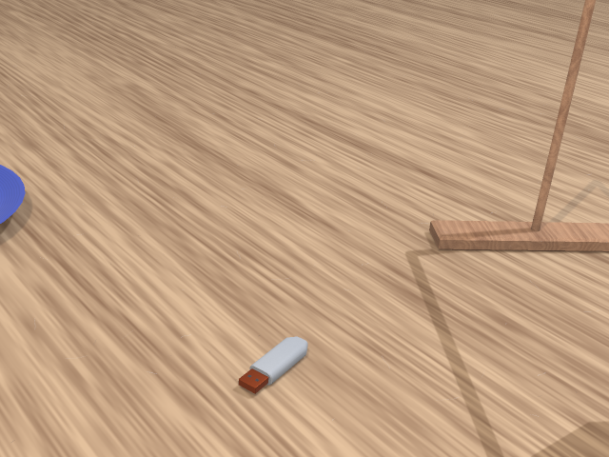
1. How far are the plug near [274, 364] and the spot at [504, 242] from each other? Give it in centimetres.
23.3
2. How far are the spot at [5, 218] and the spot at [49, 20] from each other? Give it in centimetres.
68.6
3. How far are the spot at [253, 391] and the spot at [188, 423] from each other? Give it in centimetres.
3.9
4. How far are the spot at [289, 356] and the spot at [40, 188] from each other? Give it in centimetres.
30.3
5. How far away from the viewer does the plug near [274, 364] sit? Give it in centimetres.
41.2
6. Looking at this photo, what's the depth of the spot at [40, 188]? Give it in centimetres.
60.9
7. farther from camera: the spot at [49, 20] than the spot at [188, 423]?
Yes
